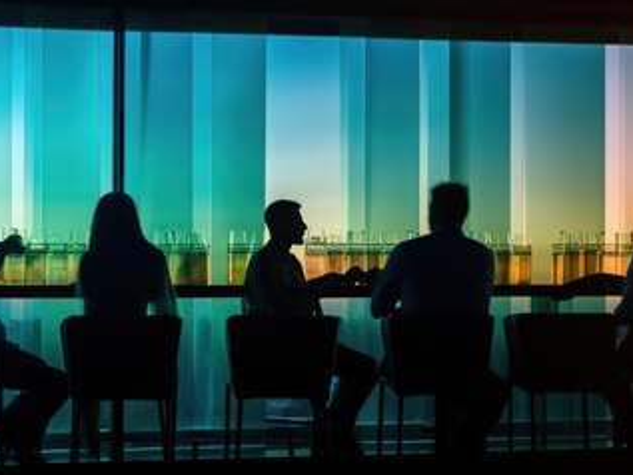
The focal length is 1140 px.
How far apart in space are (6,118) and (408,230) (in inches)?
87.0

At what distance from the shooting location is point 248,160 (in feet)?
20.0

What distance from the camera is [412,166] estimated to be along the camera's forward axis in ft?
20.6

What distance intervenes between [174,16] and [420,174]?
5.15ft

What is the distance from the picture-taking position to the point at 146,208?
596cm

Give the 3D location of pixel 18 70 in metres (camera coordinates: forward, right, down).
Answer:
(5.91, -1.54, -0.87)

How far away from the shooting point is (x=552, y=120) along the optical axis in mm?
6416

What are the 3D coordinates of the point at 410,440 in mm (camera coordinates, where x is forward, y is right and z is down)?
(6210, 512, 1106)

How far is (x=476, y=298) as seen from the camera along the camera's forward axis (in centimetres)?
524

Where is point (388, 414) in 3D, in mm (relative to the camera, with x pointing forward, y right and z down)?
(6293, 397, 977)

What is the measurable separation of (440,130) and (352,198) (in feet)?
2.03

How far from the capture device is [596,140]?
6450mm

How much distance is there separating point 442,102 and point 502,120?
0.35 meters

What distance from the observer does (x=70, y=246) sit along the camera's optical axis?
19.2ft

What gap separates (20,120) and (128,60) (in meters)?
0.64

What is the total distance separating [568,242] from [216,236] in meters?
1.95

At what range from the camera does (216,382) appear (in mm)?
6033

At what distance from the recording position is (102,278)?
5166 millimetres
